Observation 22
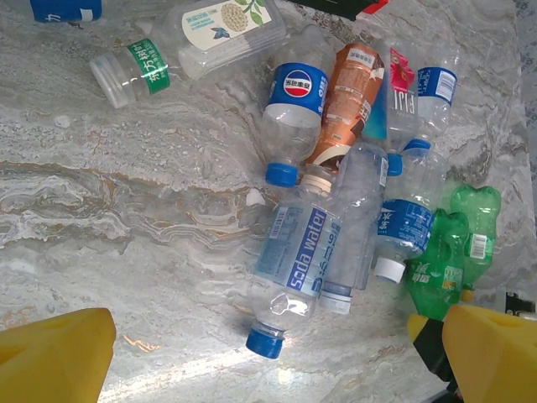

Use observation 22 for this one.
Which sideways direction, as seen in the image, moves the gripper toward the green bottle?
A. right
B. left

A. right

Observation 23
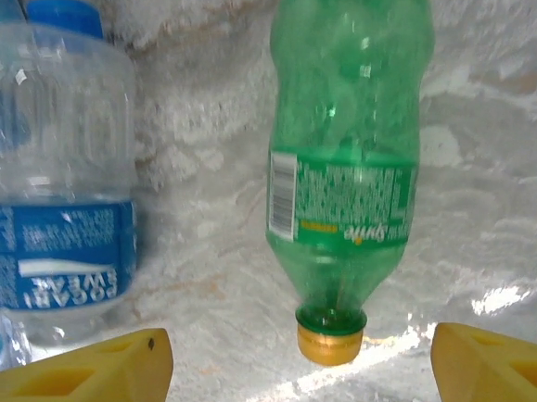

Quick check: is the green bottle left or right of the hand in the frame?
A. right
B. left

A. right

